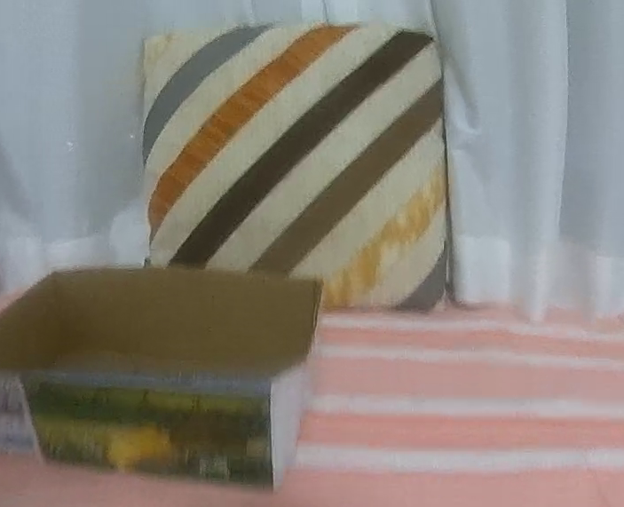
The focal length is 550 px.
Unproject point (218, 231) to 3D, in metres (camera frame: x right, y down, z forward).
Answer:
(-0.112, -0.029, 0.660)

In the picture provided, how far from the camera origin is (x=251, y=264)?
0.663 metres

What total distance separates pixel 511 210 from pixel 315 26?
348mm

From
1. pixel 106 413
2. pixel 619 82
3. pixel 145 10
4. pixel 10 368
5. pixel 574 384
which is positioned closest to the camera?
pixel 106 413

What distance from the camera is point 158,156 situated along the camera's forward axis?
2.231 feet

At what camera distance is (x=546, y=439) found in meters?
0.412

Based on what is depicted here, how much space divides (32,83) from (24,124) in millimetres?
64

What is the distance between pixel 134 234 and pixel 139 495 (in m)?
0.465

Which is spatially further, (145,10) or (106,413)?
(145,10)

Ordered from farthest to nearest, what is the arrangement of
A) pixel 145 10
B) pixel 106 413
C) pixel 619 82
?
pixel 145 10 > pixel 619 82 > pixel 106 413

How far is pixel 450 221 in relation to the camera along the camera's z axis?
2.282 feet

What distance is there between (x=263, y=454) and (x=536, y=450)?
228mm

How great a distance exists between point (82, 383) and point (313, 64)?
0.492 meters

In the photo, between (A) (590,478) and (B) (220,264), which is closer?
(A) (590,478)

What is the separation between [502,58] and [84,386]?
2.001 ft

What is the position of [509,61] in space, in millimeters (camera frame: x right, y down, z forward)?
(249, -258, 641)

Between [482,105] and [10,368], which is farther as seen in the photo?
[482,105]

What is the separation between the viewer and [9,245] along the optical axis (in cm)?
74.8

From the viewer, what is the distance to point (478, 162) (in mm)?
681

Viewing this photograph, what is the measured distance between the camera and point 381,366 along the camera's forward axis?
536 mm

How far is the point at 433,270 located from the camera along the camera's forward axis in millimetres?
680

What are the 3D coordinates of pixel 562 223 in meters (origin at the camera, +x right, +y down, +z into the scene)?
(0.338, -0.057, 0.690)

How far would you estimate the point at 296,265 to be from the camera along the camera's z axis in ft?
2.170
